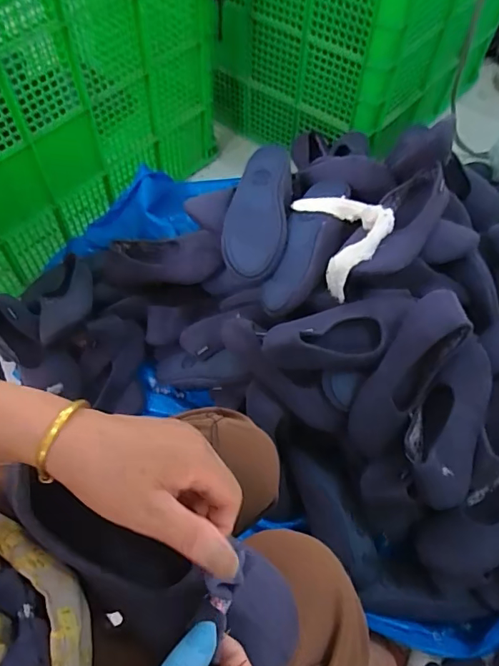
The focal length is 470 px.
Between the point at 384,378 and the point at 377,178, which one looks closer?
the point at 384,378

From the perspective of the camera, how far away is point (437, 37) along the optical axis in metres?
1.201

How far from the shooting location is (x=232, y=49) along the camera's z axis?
127.2 cm

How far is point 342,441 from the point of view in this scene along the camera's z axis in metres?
0.736

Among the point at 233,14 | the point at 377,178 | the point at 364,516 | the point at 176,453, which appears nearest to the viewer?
the point at 176,453

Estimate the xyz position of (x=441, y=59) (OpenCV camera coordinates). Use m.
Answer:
(0.450, -0.633, 1.282)

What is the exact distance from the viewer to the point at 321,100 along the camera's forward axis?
48.81 inches

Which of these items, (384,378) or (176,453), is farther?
(384,378)

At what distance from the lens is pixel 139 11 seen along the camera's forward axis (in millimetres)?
1000

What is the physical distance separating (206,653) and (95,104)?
103.7 cm

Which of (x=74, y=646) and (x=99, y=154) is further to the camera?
(x=99, y=154)

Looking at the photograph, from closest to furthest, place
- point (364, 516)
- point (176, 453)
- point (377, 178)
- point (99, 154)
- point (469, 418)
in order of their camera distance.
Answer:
point (176, 453), point (469, 418), point (364, 516), point (377, 178), point (99, 154)

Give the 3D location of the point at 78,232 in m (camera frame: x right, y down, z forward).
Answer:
(-0.433, -0.237, 1.197)

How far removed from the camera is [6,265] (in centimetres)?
105.3

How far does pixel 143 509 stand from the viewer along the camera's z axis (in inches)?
9.82

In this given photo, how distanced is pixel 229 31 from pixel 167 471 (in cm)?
125.4

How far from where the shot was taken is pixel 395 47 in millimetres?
1056

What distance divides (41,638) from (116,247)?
761 mm

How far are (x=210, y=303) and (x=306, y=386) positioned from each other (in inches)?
11.73

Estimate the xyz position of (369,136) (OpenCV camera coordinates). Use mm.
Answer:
(274, -440, 1214)

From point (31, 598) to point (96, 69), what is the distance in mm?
973

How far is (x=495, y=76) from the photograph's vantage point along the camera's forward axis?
164.7 cm

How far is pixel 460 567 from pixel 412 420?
21.1 cm
